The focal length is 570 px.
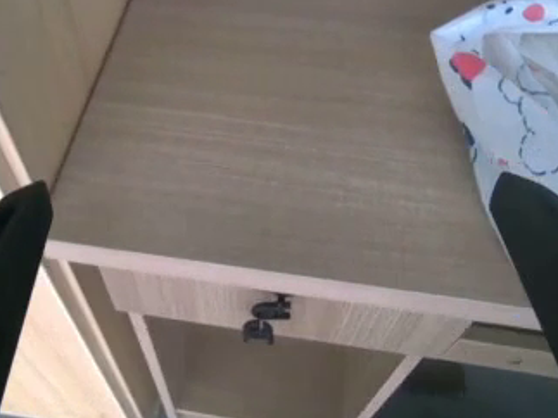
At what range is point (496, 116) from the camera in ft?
1.247

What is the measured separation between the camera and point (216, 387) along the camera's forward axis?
92.0cm

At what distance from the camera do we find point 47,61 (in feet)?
1.222

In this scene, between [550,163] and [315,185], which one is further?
[315,185]

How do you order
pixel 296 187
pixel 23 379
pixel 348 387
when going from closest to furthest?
pixel 296 187 → pixel 23 379 → pixel 348 387

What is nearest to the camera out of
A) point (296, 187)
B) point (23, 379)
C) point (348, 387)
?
point (296, 187)

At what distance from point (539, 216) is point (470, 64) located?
1.003 ft

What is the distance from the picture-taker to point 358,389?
0.792 metres

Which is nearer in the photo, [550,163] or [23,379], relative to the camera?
[550,163]

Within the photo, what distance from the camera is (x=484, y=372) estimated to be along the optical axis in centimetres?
111.1

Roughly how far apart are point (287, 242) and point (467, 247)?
12.5 cm

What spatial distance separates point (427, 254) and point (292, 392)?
59.6 cm

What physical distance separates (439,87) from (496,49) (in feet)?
0.168

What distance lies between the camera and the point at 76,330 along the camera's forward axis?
54.1 cm

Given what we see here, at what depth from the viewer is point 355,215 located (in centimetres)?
41.6

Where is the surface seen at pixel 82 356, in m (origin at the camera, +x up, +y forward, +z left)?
(-0.165, 0.606, 0.220)

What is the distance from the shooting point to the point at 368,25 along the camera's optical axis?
1.768 ft

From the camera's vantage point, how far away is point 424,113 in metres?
0.481

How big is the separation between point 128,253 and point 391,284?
0.179m

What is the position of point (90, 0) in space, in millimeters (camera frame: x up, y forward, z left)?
(165, 437, 149)

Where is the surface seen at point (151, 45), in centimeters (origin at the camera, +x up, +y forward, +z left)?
(14.5, 49.7, 11.5)

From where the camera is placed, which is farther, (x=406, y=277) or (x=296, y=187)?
(x=296, y=187)

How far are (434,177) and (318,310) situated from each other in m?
0.137
